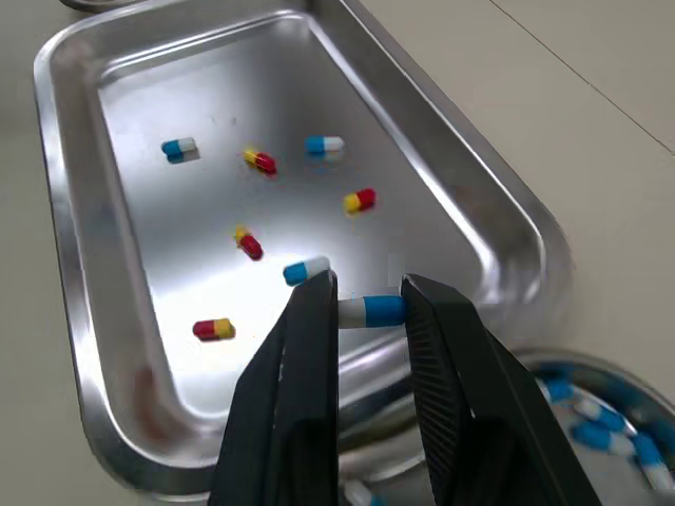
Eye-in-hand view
- 2 inches — is the blue-white capsule at 371,310 closer than that to the camera? True or false?
- False.
- 2 inches — is the spot at 352,306 closer than that to the camera? True or false?
- False.
- 5 inches — is the spot at 90,77 closer than that to the camera? True or false?
- False.
- 4 inches — is the spot at 501,306 closer than that to the camera? True or false?
- False.
- 20 inches — is the spot at 215,171 closer than that to the camera? True or false?
- True.
- 3 inches — is the spot at 132,319 closer than that to the camera? True or false?
- False.
